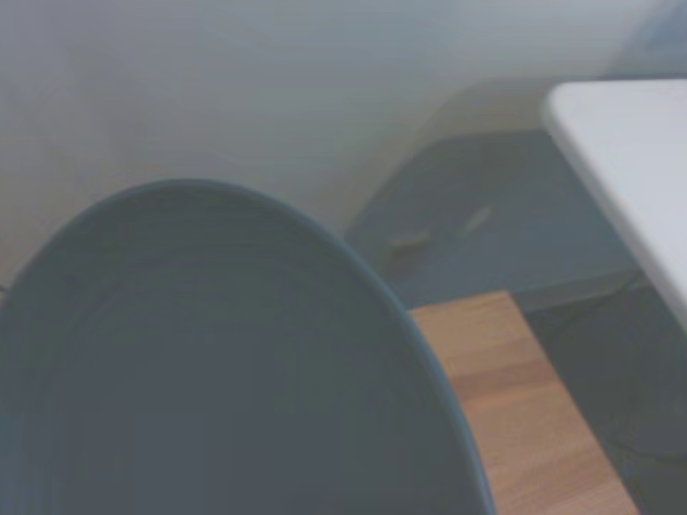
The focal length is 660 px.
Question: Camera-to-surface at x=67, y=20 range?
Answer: Approx. 53.3 cm.

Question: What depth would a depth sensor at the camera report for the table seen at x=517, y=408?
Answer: Approx. 48.4 cm.

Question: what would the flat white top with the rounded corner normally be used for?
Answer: It looks like a tabletop, normally used for working at or setting things on.

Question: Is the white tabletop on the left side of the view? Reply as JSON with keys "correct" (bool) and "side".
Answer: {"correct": false, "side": "right"}

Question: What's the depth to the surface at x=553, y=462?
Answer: Approx. 46.7 cm.

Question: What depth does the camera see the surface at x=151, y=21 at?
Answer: Approx. 55.9 cm.

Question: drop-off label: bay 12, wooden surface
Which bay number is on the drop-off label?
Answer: Bay 12

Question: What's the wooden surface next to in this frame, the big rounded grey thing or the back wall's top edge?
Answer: The wooden surface is next to the big rounded grey thing.

